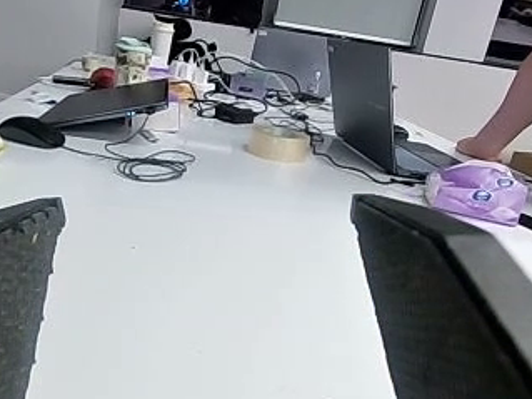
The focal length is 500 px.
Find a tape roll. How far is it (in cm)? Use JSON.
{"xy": [272, 142], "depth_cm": 90.5}
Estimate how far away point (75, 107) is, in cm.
93.7
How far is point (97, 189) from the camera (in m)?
0.634
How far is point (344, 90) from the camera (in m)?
1.119
